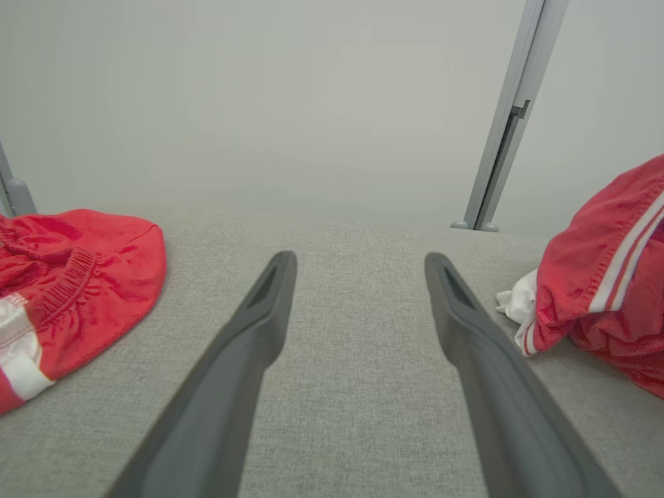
> Compare the depth of the spot at [490, 187] and the spot at [649, 187]. Which is farther?
the spot at [490, 187]
> What depth would a depth sensor at the camera report for the garment at [649, 277]? No need to be exact. Say it as you would aloud.
eighteen centimetres
> Is the spot at [381, 99] nearer the camera than the spot at [412, 204] is?
yes
> Which one's nearer, the spot at [436, 151] or the spot at [348, 377]?
the spot at [348, 377]
